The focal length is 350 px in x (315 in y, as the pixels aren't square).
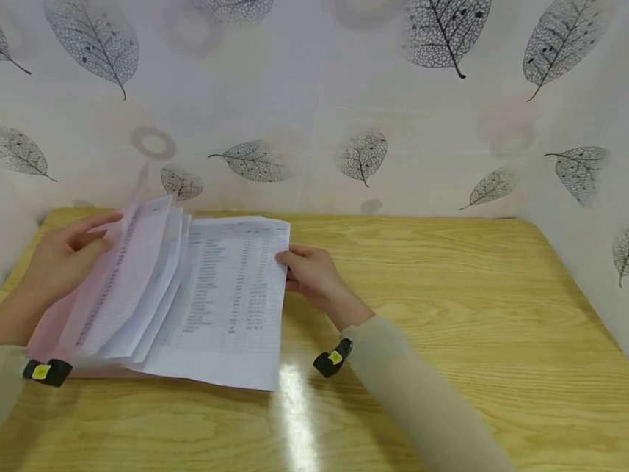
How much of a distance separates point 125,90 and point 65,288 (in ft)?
1.012

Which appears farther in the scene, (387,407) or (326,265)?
(326,265)

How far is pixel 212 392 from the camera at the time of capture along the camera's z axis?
0.458 meters

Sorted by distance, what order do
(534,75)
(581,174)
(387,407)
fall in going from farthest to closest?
(581,174)
(534,75)
(387,407)

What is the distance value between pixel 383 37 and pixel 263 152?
0.245 metres

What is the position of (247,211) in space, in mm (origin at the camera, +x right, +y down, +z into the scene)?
(-138, -57, 700)

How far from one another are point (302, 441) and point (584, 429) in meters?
0.372

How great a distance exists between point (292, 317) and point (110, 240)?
12.04 inches

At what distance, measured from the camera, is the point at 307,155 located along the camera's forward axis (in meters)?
0.586

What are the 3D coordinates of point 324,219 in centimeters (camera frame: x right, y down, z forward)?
(1.9, -4.0, 73.9)

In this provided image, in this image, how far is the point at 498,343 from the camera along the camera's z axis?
1.907 ft

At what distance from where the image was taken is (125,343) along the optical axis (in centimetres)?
39.9

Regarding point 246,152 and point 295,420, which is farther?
point 246,152

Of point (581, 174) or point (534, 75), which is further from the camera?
point (581, 174)

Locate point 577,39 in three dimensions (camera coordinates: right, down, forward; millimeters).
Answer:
(328, -276, 484)

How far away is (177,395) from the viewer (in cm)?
45.4

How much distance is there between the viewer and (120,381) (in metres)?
0.449

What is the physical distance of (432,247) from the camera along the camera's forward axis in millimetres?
696

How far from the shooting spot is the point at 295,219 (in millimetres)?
733

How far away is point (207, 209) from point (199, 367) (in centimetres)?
35.9

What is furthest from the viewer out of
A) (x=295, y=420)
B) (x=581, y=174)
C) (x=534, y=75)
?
(x=581, y=174)

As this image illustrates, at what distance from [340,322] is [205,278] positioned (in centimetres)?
22.4

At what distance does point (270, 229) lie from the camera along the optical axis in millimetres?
569
